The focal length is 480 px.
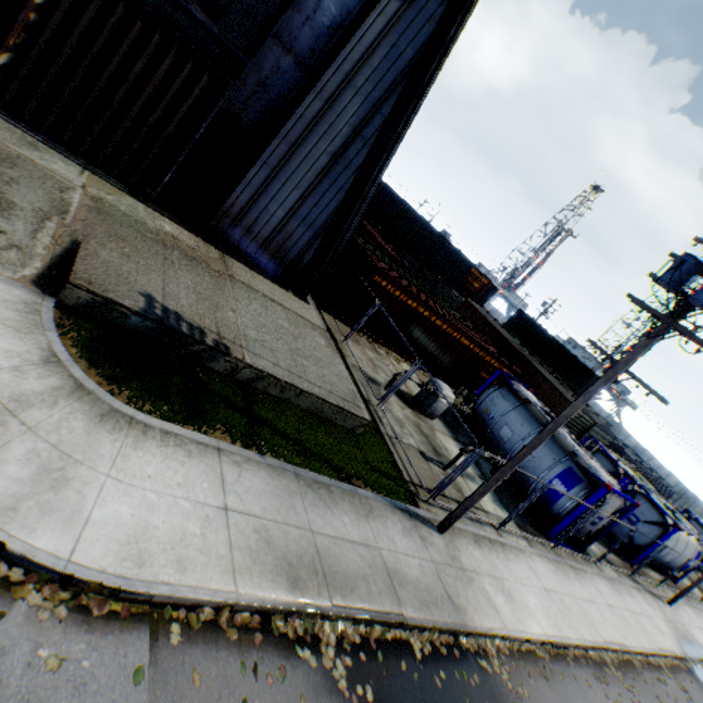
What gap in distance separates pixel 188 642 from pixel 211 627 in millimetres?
391

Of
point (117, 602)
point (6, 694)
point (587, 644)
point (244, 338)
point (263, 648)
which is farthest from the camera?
point (587, 644)

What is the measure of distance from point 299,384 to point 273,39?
9520 mm

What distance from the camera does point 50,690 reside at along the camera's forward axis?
4.97 meters

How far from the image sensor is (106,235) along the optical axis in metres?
10.8

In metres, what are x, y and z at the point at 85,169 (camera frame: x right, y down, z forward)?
(-7.33, -5.06, 12.75)

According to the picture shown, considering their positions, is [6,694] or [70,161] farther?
[70,161]

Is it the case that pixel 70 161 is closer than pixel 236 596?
No

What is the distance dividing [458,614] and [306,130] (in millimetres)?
13386

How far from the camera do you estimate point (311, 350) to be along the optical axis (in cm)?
1449

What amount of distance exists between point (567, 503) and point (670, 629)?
8.17 m

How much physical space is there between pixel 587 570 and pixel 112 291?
62.6 ft

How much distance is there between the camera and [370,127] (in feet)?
48.7

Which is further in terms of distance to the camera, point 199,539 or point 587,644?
point 587,644

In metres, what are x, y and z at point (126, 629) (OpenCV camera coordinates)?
(-2.59, 3.15, 5.86)

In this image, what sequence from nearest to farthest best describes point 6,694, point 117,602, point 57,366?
1. point 6,694
2. point 117,602
3. point 57,366

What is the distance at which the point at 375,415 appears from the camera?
15.6 meters

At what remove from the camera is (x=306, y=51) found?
508 inches

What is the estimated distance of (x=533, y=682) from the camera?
36.3ft

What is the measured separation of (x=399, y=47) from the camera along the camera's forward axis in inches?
536

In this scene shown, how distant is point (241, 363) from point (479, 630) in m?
7.65

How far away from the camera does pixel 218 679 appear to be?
6212 mm

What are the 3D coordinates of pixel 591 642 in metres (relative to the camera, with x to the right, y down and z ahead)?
(6.74, 8.06, 14.27)
